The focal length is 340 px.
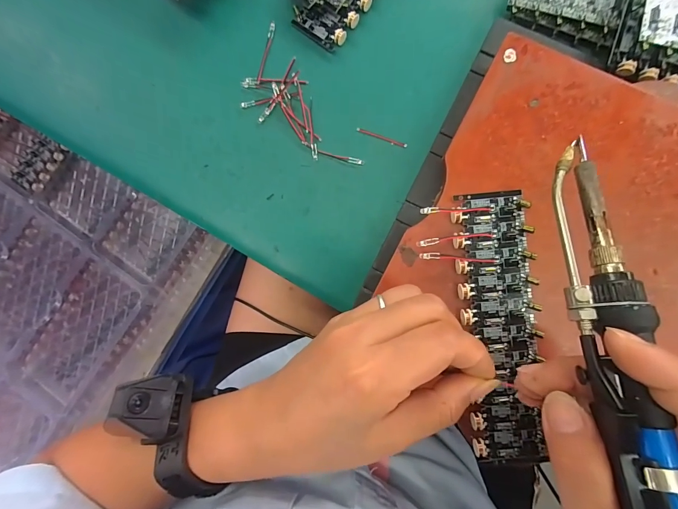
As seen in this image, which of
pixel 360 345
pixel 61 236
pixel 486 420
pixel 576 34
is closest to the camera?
pixel 360 345

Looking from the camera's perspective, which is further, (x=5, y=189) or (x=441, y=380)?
(x=5, y=189)

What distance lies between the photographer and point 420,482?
0.293 meters

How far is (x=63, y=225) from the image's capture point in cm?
42.8

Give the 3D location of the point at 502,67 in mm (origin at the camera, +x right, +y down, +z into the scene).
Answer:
(104, -119, 216)

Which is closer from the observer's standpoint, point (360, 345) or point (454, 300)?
point (360, 345)

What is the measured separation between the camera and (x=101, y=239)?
43.4cm

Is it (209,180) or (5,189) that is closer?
(209,180)

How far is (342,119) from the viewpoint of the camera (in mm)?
262

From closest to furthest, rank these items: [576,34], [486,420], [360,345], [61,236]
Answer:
1. [360,345]
2. [486,420]
3. [576,34]
4. [61,236]

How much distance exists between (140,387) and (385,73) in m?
0.269

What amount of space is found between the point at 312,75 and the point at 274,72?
3.0 centimetres

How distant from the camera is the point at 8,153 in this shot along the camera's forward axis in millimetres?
434

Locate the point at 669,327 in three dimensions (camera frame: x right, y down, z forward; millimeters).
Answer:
(199, 44, 204)

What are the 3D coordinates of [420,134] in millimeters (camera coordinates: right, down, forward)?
(61, -90, 254)

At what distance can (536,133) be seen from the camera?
0.700 ft

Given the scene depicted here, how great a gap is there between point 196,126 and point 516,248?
9.98 inches

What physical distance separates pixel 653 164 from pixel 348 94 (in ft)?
0.676

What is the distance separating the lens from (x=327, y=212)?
26.0cm

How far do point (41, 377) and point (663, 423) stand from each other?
57.3 cm

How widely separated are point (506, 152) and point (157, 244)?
0.400m

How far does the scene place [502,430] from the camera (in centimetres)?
20.7

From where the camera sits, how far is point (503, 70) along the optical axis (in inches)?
8.50
